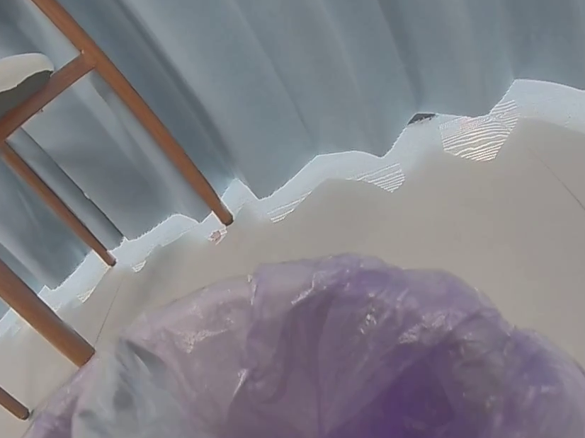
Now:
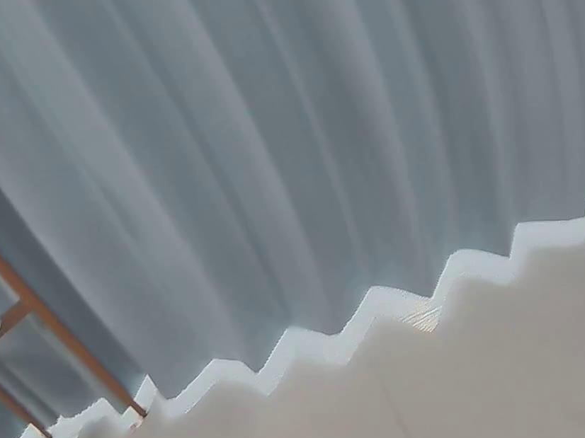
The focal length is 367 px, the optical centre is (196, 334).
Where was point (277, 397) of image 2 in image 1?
[406, 190]
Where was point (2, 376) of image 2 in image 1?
[57, 182]
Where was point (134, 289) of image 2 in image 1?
[227, 43]
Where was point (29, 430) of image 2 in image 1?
[89, 256]
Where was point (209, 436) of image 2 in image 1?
[318, 232]
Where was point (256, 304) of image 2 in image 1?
[383, 69]
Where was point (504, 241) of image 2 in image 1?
out of view
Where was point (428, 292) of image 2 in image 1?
out of view
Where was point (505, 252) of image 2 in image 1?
out of view
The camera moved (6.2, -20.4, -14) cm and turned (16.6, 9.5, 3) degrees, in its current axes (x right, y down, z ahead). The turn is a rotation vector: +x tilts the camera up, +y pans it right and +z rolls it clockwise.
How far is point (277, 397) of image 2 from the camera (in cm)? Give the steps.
Match in image 1: (406, 190)
Lens distortion: too large to triangulate
Depth by eye ≈ 70.4 cm
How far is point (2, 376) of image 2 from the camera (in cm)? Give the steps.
Match in image 1: (57, 182)
Lens distortion: too large to triangulate
Depth by eye ≈ 88.6 cm
